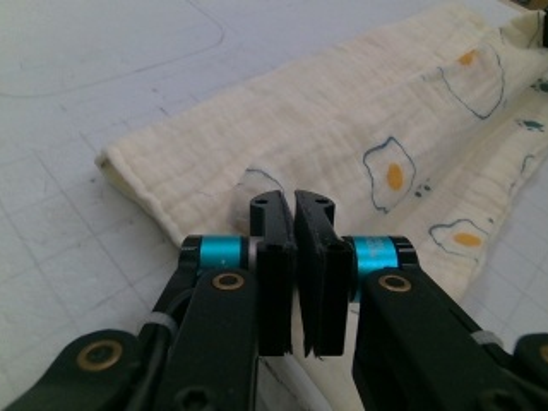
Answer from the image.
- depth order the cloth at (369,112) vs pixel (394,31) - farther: pixel (394,31)
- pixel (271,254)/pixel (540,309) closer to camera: pixel (271,254)
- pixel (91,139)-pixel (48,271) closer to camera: pixel (48,271)
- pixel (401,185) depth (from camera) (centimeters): 17.3
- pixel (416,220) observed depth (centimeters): 17.1
